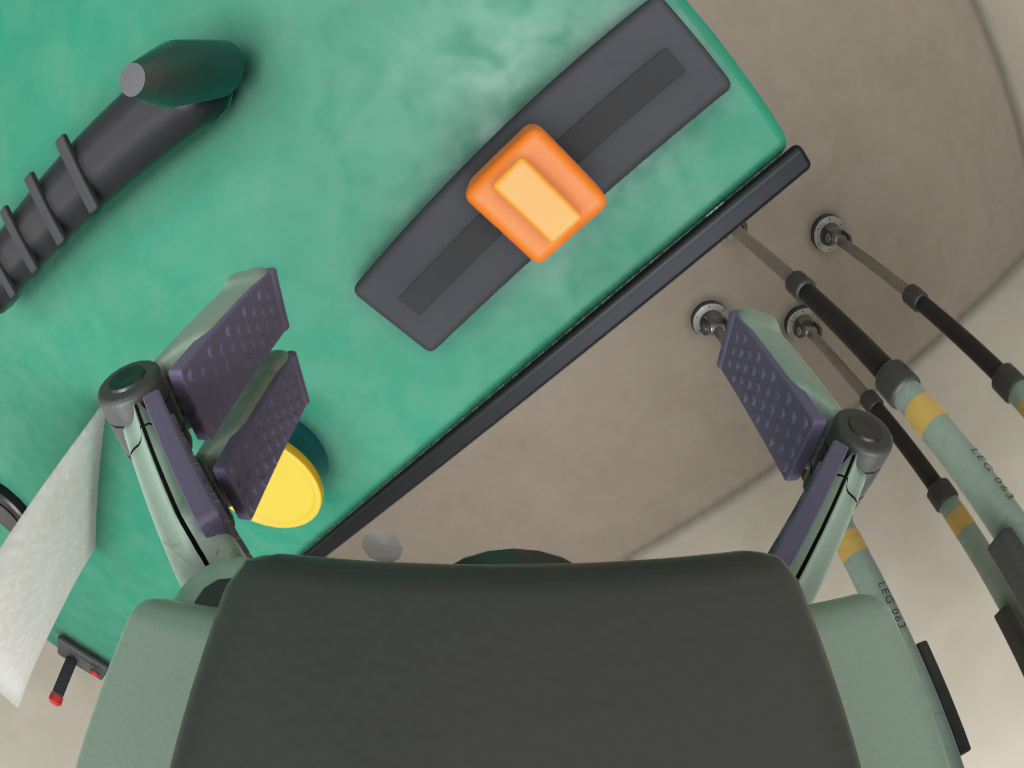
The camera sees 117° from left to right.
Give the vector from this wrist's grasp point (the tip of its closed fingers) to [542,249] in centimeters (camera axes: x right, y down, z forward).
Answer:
(1.7, -5.6, 11.9)

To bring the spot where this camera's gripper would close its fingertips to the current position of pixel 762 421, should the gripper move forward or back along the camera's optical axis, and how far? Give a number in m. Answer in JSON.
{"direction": "back", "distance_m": 0.022}

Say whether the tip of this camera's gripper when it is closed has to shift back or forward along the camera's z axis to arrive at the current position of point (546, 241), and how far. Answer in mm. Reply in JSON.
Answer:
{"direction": "forward", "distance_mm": 117}

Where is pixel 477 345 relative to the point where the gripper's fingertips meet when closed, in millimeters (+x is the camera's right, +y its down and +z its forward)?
(-23, -14, 221)

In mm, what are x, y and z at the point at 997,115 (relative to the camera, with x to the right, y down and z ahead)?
(1347, -745, 772)

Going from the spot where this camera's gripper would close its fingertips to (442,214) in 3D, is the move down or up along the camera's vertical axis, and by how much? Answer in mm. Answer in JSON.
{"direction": "up", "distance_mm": 85}

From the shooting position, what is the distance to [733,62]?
0.792ft

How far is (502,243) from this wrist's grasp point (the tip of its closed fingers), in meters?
0.173

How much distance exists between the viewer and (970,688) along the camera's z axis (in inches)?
24.79

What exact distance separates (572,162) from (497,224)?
49 millimetres

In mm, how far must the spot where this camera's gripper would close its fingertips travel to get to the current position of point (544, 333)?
218

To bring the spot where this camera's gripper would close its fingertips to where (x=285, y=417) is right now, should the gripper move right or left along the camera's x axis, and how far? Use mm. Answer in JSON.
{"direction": "left", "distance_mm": 61}

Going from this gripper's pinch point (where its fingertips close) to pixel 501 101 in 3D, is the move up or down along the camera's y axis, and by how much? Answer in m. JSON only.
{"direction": "up", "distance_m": 0.150}

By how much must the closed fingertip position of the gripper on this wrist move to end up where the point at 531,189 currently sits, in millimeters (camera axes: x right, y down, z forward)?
(10, -80, 95)

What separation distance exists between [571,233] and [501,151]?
5.6 centimetres

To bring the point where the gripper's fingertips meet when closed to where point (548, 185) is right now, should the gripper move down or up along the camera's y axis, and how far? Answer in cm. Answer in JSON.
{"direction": "up", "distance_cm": 8.1}

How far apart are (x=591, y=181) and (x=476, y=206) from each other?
0.194 ft

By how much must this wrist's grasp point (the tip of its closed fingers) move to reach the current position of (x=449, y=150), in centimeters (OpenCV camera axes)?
(-3.6, -12.6, 14.3)

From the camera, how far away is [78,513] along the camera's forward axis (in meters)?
0.390

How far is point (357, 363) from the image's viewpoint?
360mm
